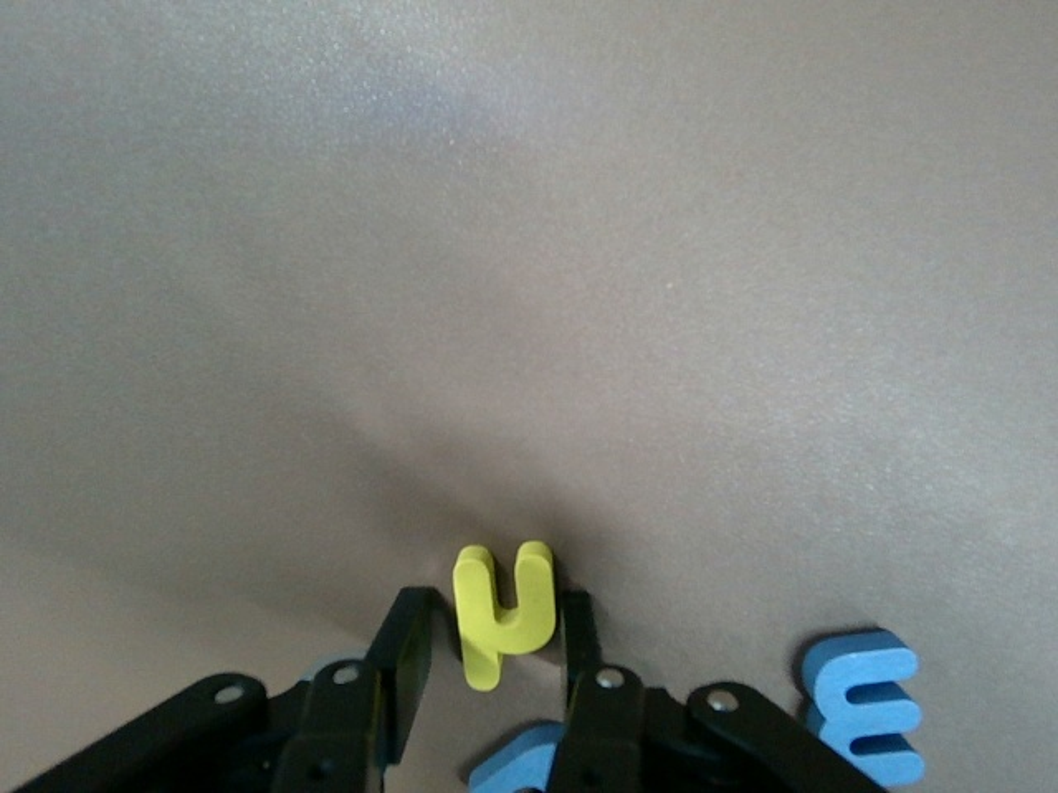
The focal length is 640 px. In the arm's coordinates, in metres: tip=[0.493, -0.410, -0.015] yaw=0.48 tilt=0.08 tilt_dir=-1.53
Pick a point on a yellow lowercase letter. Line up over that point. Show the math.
Yellow lowercase letter: pixel (501, 615)
Spot straight below the gripper: (494, 645)
Gap right in the picture: about 0.003 m
Gap up in the picture: about 0.015 m
Picture right, in the arm's axes = (cos(yaw), sin(yaw)) = (cos(0.48), sin(0.48)) = (0.887, 0.462)
Picture up, in the arm's axes = (-sin(yaw), cos(yaw)) = (-0.462, 0.887)
Move = gap right * picture right + gap up * picture up = 0.003 * (0.887, 0.462) + 0.015 * (-0.462, 0.887) = (-0.004, 0.015) m
New position = tip + move = (0.493, -0.410) + (-0.004, 0.015) = (0.489, -0.395) m
Distance to move = sqrt((-0.004)^2 + 0.015^2) = 0.016 m
Lined up to begin with (within 0.02 m)? 0.016 < 0.02, so yes
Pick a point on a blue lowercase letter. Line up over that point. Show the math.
Blue lowercase letter: pixel (860, 707)
Spot straight below the gripper: (494, 645)
Gap right in the picture: about 0.087 m
Gap up in the picture: about -0.008 m
Picture right, in the arm's axes = (cos(yaw), sin(yaw)) = (cos(0.48), sin(0.48)) = (0.887, 0.462)
Picture up, in the arm's axes = (-sin(yaw), cos(yaw)) = (-0.462, 0.887)
Move = gap right * picture right + gap up * picture up = 0.087 * (0.887, 0.462) + (-0.008) * (-0.462, 0.887) = (0.081, 0.033) m
New position = tip + move = (0.493, -0.410) + (0.081, 0.033) = (0.574, -0.377) m
Distance to move = sqrt(0.081^2 + 0.033^2) = 0.087 m
Lined up to begin with (within 0.02 m)? 0.087 >= 0.02, so no
